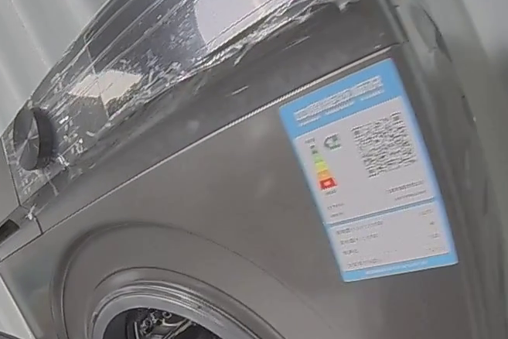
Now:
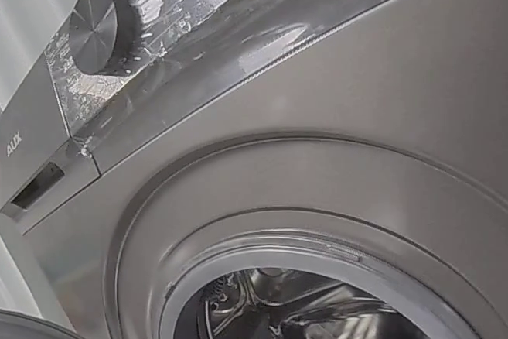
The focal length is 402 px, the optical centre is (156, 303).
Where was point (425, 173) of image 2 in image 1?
[228, 255]
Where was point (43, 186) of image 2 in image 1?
[5, 234]
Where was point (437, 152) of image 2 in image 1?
[231, 243]
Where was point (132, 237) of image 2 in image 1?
[68, 277]
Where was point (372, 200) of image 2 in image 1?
[203, 269]
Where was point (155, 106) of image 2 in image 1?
[71, 193]
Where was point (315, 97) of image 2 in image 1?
[159, 202]
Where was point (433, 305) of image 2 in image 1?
out of view
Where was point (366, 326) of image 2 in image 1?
out of view
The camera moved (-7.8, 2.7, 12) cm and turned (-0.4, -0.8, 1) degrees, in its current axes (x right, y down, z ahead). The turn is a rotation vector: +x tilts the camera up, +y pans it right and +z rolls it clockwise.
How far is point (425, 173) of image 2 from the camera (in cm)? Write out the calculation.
In image 1: (228, 255)
Lens distortion: too large to triangulate
Estimated depth: about 17.3 cm
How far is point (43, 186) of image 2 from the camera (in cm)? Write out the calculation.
In image 1: (5, 234)
Lens distortion: too large to triangulate
Estimated depth: about 40.0 cm
